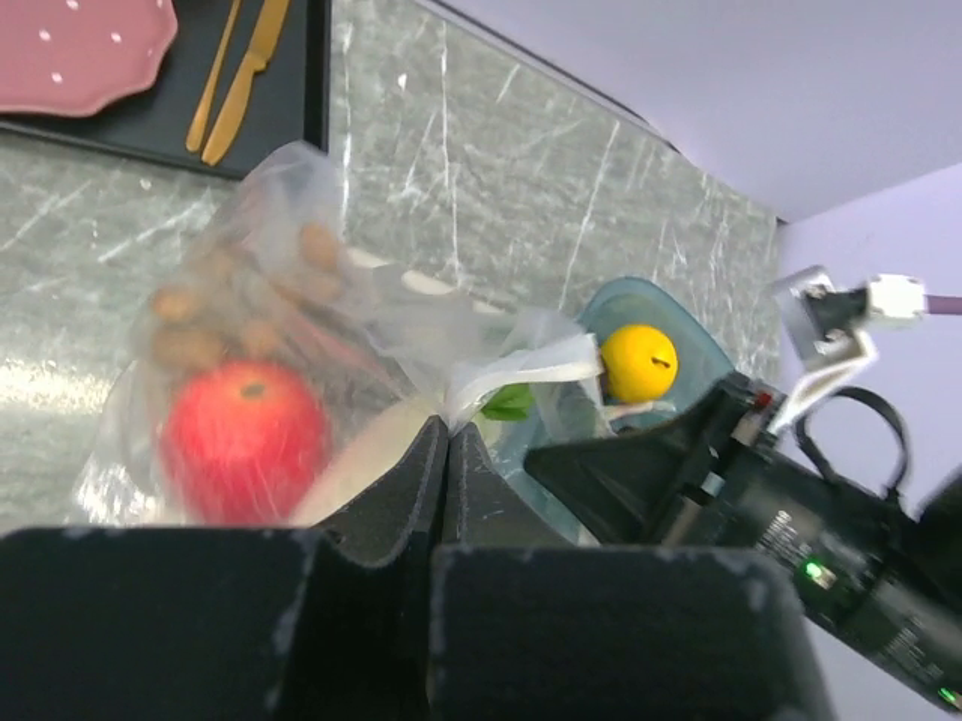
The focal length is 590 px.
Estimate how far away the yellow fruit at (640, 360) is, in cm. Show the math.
Actual span: about 7.8 cm
Endpoints: (632, 324), (649, 400)
Span in the image = sqrt((649 - 632)^2 + (400 - 324)^2) = 78 px
Distance from the camera = focal length * actual span / span in the image = 590 * 7.8 / 78 = 59.0 cm
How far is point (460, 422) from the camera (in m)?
0.141
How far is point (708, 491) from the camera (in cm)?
25.9
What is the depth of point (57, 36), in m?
0.392
